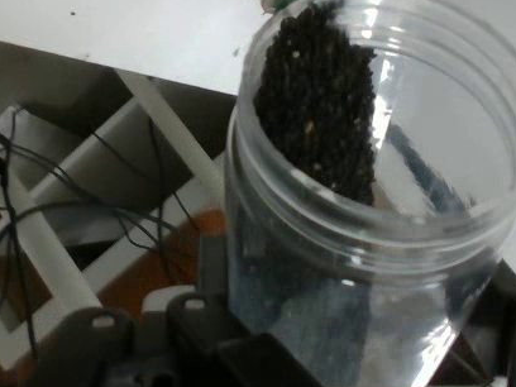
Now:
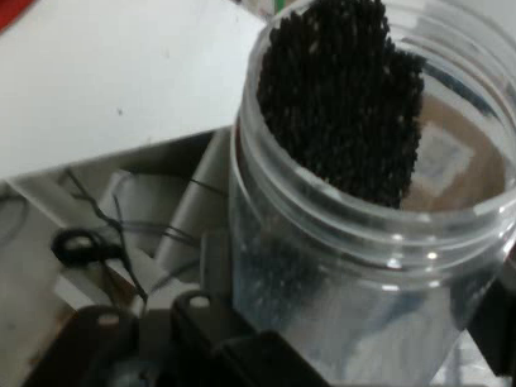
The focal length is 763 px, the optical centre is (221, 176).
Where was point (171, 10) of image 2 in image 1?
out of view
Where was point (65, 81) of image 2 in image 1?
out of view
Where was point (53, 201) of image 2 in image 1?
out of view
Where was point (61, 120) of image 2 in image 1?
out of view
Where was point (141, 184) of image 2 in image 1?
[32, 124]
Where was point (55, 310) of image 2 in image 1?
out of view
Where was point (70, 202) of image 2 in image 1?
out of view
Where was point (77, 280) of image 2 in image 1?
out of view
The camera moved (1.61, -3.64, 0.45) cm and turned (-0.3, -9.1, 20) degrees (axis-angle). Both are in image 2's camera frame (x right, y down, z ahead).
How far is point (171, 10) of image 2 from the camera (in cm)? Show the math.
Same point in image 1: out of view, so can't triangulate
Depth ≈ 43.9 cm
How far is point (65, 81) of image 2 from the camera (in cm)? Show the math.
Same point in image 1: out of view, so can't triangulate
Depth ≈ 39.8 cm
